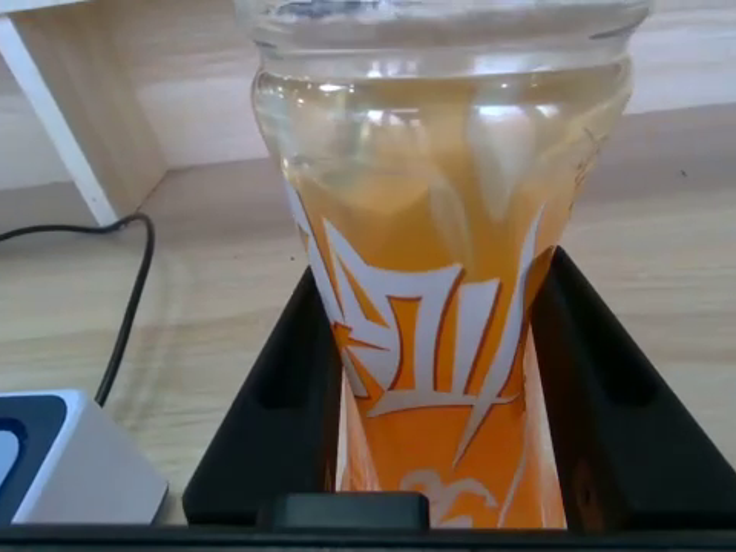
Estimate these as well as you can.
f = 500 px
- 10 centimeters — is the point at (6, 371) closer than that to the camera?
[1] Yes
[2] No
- 2
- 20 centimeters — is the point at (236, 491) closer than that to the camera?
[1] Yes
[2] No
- 1
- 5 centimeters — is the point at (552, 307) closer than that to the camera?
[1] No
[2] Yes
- 1
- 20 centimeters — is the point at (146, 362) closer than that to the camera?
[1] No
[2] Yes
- 1
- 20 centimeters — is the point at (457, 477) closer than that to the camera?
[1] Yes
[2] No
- 1
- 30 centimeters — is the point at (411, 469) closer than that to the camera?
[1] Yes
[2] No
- 1
